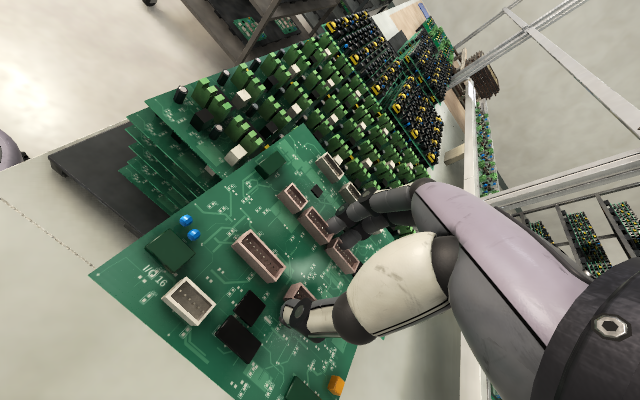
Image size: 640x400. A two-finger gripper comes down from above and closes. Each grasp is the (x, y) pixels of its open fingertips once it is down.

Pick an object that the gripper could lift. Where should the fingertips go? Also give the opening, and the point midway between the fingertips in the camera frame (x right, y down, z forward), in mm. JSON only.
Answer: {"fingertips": [[228, 179], [298, 154]], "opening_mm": 61, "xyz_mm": [-33, -22, 161]}

